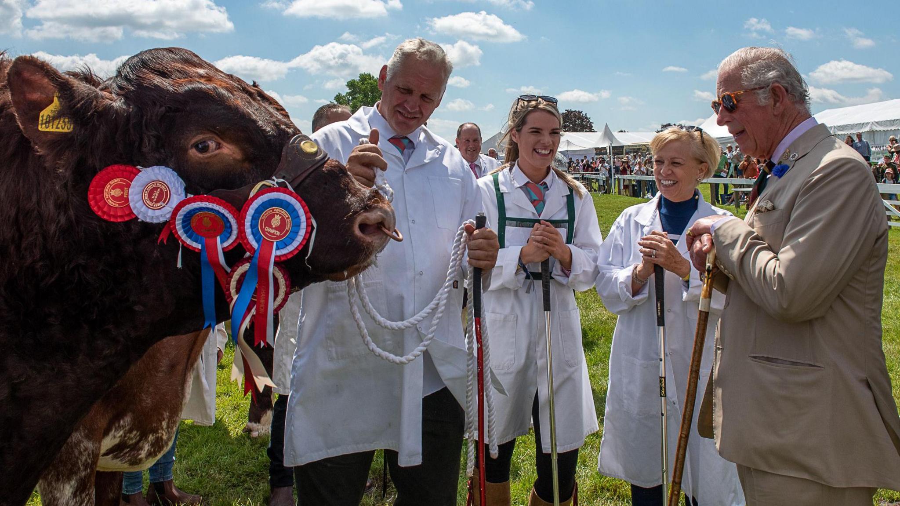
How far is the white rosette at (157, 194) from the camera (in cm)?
183.6
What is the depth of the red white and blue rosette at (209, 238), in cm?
189.6
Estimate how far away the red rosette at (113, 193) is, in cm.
179.1
